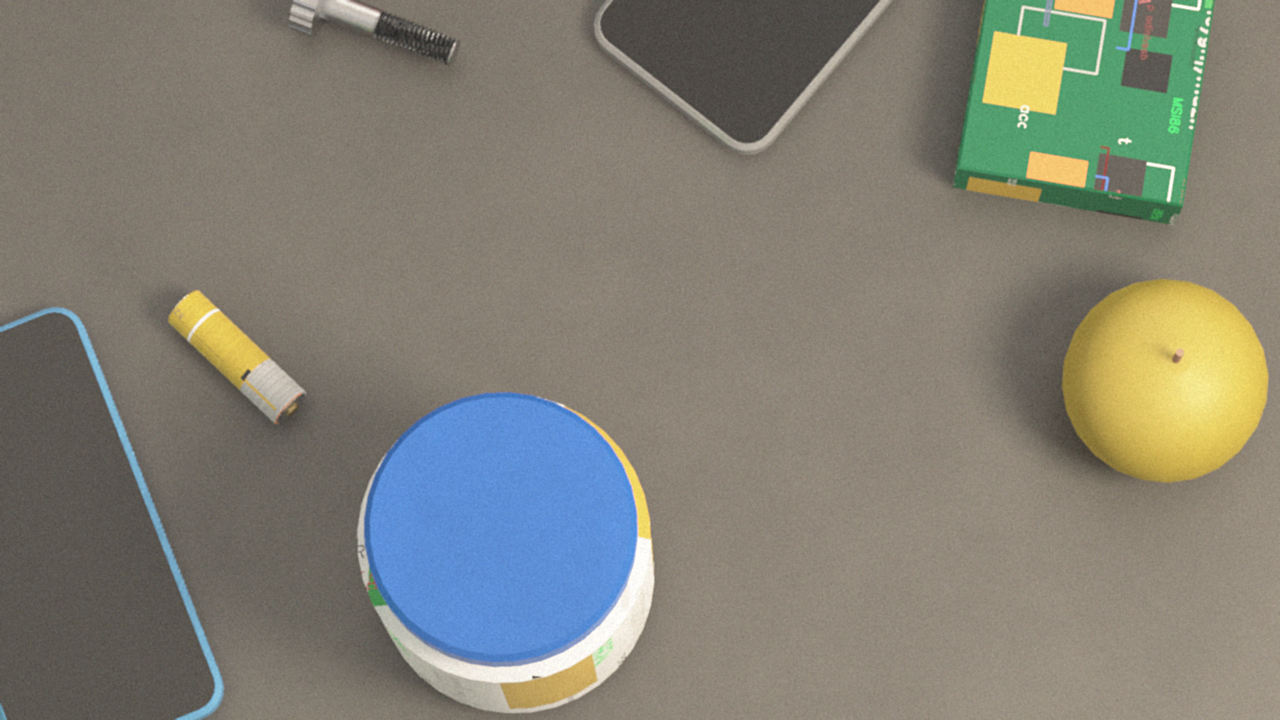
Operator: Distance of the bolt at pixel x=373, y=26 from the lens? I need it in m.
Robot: About 1.2 m from the camera.
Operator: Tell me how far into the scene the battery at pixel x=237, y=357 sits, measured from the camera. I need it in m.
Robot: Approximately 1.2 m.
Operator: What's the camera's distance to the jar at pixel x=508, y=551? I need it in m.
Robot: The depth is 1.1 m.
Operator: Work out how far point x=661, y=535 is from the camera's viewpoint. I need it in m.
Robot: Its depth is about 1.2 m.
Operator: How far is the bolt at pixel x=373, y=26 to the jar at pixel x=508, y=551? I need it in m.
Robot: Straight line: 0.2 m.
